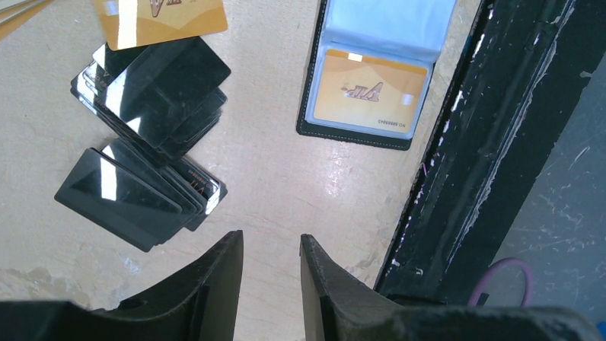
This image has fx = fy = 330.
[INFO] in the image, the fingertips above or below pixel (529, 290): above
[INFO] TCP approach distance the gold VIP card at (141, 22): 15.8cm
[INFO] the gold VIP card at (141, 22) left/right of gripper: left
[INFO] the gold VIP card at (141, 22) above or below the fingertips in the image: above
